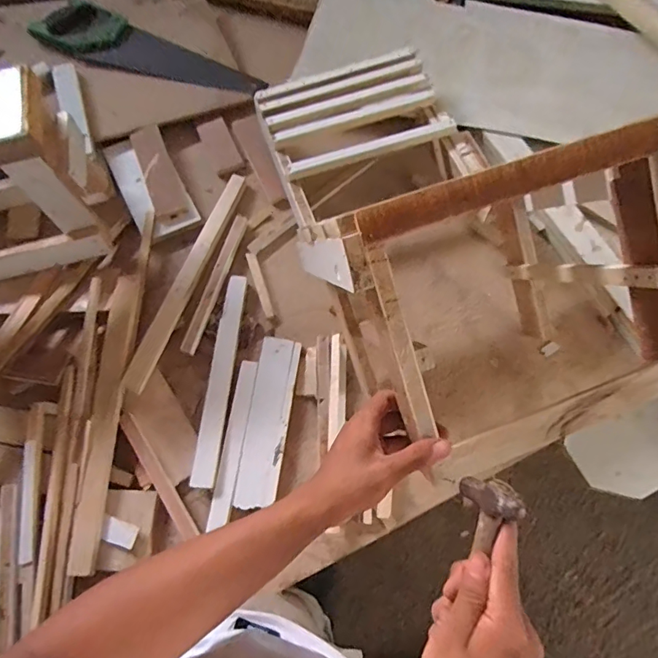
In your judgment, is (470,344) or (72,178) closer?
(72,178)

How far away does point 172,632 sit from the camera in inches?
14.03

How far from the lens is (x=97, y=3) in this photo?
2.776 ft

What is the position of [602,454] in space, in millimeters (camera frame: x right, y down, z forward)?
(393, 180, 662)

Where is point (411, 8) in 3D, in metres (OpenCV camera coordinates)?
(0.167, -0.645, 0.942)

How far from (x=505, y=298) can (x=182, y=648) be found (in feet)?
2.078

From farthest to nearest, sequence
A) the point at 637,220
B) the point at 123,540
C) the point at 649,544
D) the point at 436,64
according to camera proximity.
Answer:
the point at 649,544 → the point at 436,64 → the point at 123,540 → the point at 637,220

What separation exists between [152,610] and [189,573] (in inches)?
1.36

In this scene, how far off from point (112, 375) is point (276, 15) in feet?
2.703

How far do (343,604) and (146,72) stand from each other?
1322mm

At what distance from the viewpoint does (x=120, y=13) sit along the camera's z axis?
0.876 metres

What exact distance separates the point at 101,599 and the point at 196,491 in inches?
11.22

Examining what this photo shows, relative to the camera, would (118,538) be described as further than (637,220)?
Yes

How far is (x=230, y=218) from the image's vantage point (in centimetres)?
78.1

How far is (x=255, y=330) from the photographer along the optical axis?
0.723 metres

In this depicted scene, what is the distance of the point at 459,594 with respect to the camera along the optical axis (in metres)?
0.355

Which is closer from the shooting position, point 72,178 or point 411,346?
point 411,346

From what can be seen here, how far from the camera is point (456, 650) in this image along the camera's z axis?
12.70 inches

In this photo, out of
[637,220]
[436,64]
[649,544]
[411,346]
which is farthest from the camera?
[649,544]

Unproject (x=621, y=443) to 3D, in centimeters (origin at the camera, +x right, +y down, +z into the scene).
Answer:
(41.9, 16.5, 65.9)

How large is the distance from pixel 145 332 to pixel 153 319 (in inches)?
0.90

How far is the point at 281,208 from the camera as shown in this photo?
810mm

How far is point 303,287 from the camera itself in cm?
75.7
